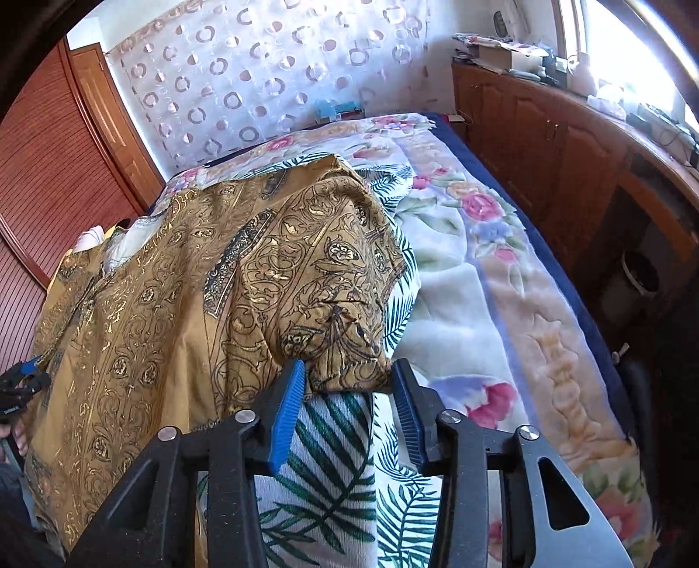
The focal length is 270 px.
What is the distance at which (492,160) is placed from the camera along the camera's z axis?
127.2cm

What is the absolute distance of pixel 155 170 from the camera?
165.2 centimetres

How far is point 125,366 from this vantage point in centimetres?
17.6

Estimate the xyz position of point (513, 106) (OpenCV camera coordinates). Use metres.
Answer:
(0.790, -0.917, 0.871)

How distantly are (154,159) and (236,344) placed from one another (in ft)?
8.134

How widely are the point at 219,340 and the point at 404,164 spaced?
2.706 feet

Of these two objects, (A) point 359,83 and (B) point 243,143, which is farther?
(B) point 243,143

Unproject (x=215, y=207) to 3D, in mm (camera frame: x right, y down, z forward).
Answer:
(-158, -108, 283)

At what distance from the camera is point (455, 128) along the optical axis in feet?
4.785

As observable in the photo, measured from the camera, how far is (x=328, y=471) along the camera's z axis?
0.114 meters

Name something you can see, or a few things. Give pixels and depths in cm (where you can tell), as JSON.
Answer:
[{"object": "leaf-print sheet", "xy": [327, 472], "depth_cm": 11.4}, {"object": "floral blanket", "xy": [502, 306], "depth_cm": 48.0}, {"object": "wooden wardrobe", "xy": [52, 166]}]

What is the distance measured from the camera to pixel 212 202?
294 millimetres

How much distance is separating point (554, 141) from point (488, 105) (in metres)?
0.582

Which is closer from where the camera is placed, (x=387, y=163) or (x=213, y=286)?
(x=213, y=286)

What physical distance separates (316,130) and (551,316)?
123.1cm

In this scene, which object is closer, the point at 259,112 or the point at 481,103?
the point at 481,103

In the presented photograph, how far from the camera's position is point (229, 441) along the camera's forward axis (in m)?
0.061

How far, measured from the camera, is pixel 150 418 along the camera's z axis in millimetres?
147
